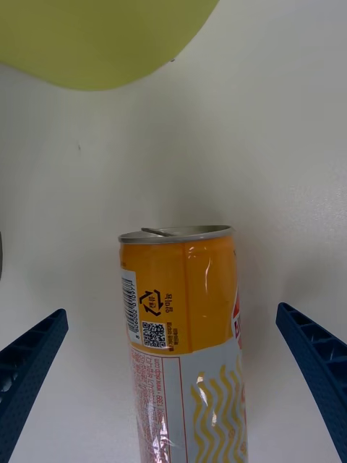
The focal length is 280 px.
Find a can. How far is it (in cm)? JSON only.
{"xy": [183, 325], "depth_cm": 10.7}
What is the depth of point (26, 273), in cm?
19.3
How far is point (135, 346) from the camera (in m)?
0.116
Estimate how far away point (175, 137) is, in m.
0.153
